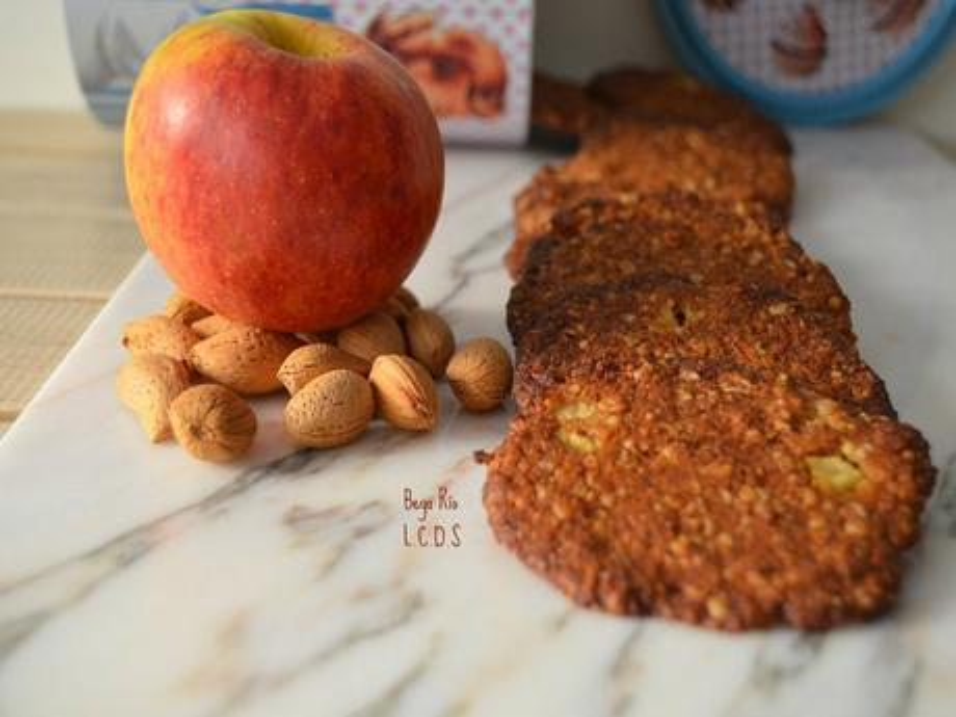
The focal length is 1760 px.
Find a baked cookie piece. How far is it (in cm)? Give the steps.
Position in the image: (709, 499)
Endpoints: (489, 479), (917, 516)
Apparent size = √((917 - 489)² + (516 - 479)²) = 430 px
Physical size ≈ 9.6 cm
Distance from the camera = focal length · physical size / apparent size = 1760 · 9.6 / 430 = 39.3 cm
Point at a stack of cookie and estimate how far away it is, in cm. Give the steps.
Position in the image: (693, 379)
Endpoints: (601, 75), (767, 624)
Apparent size = √((767 - 601)² + (624 - 75)²) = 574 px
Physical size ≈ 13.7 cm
Distance from the camera = focal length · physical size / apparent size = 1760 · 13.7 / 574 = 42.0 cm
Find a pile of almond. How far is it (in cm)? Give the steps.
Position in the image: (312, 370)
Endpoints: (117, 383), (508, 370)
Apparent size = √((508 - 117)² + (383 - 370)²) = 391 px
Physical size ≈ 9.8 cm
Distance from the camera = focal length · physical size / apparent size = 1760 · 9.8 / 391 = 44.1 cm
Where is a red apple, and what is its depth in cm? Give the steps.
Position in the image: (283, 169)
Endpoints: (163, 44), (395, 285)
Apparent size = √((395 - 163)² + (285 - 44)²) = 335 px
Physical size ≈ 8.2 cm
Distance from the camera = focal length · physical size / apparent size = 1760 · 8.2 / 335 = 43.1 cm
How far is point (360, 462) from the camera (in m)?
0.429
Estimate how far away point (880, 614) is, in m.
0.377
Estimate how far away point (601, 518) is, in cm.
39.0
